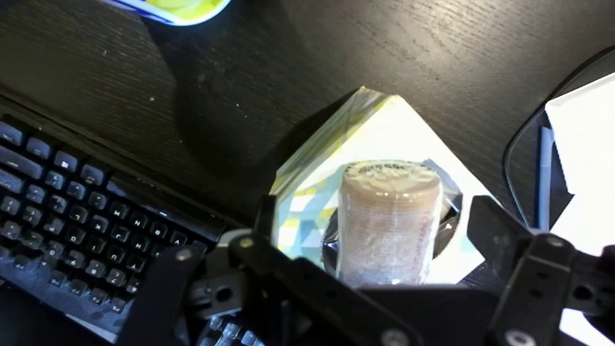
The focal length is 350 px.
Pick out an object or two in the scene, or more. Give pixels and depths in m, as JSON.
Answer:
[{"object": "tan cylindrical roll", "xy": [389, 225], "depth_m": 0.157}, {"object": "dark wood-grain desk", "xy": [230, 95], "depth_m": 0.313}, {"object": "black keyboard", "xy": [72, 216], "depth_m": 0.307}]

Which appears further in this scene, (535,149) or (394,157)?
(535,149)

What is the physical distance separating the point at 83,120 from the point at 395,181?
0.957 ft

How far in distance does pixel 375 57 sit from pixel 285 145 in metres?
0.110

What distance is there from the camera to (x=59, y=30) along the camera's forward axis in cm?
29.8

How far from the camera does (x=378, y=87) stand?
31.2cm

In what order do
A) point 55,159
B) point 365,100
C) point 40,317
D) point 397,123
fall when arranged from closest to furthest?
point 397,123 < point 365,100 < point 55,159 < point 40,317

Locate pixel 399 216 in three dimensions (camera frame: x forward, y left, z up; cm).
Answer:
(15.6, -4.0, -1.9)

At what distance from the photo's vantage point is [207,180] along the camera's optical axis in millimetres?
332

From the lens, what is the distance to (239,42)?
30.1cm

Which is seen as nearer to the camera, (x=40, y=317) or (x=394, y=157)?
(x=394, y=157)

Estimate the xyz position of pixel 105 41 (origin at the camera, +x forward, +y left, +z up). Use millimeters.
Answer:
(301, 174, 113)

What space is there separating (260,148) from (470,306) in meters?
0.257

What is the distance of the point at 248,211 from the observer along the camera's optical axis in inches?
13.41

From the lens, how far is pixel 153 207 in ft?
1.000

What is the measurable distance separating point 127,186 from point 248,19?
175 mm

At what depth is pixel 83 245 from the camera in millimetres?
315

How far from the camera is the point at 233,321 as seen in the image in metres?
0.327
